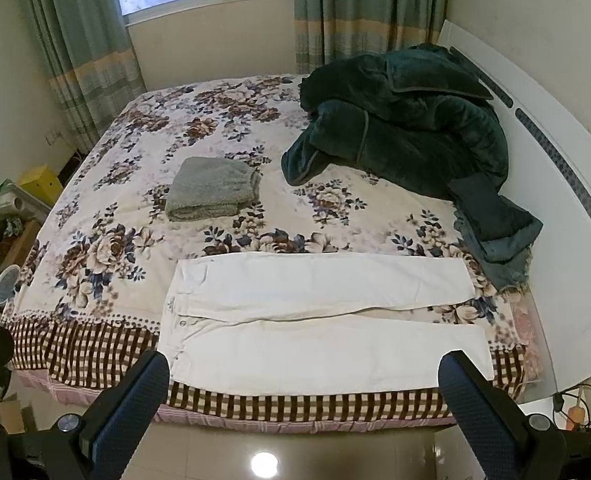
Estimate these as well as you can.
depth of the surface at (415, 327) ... 29.1 inches
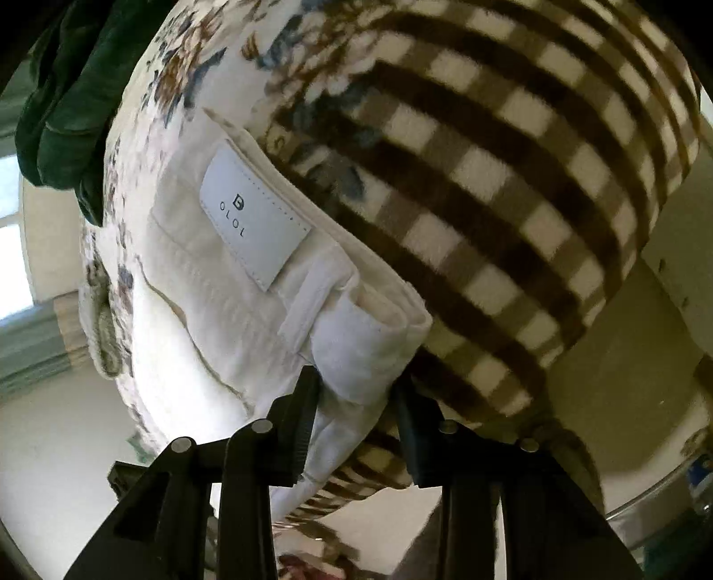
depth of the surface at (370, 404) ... 4.2 inches
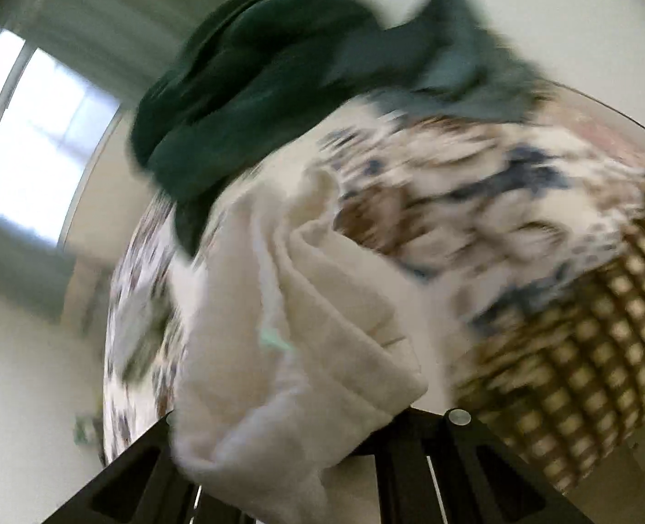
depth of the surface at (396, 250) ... 7.2 inches
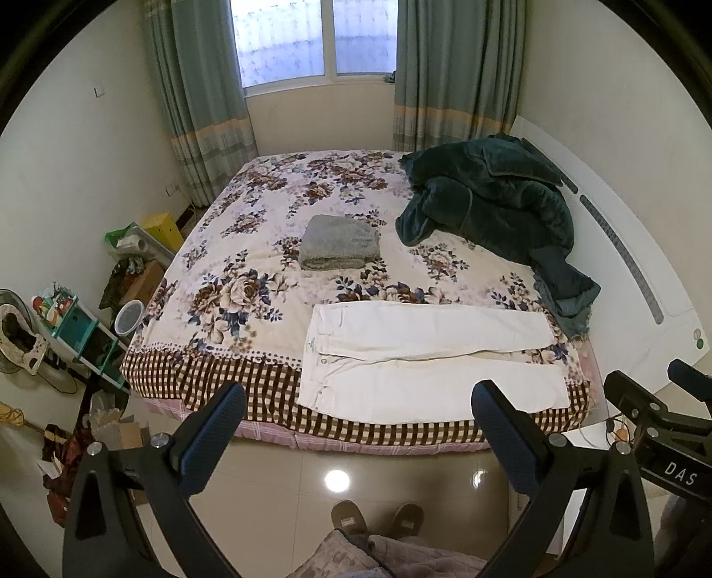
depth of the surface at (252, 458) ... 38.4 inches
